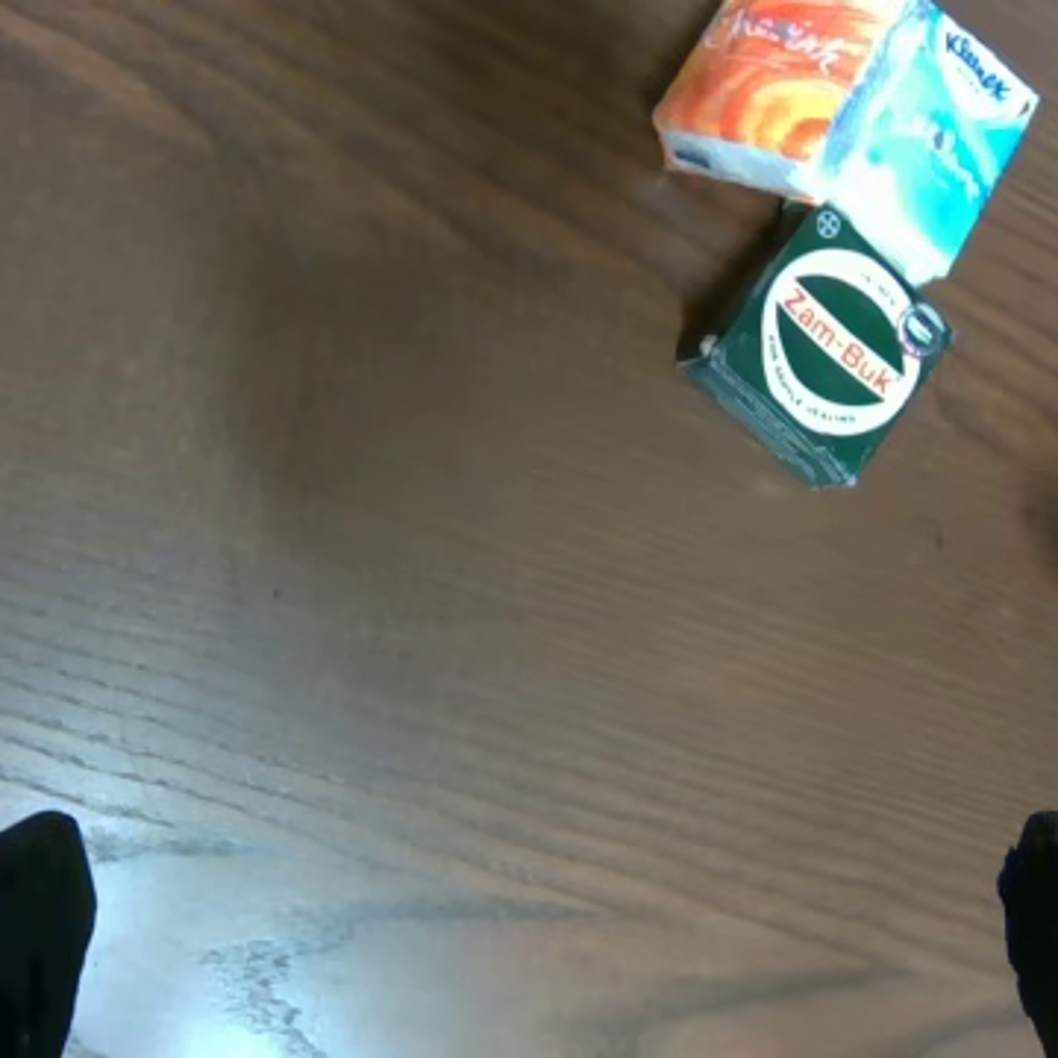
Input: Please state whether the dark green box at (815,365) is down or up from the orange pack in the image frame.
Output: down
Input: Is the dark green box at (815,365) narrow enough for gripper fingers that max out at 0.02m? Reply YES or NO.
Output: NO
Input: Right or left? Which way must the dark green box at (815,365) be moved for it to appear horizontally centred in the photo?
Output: left
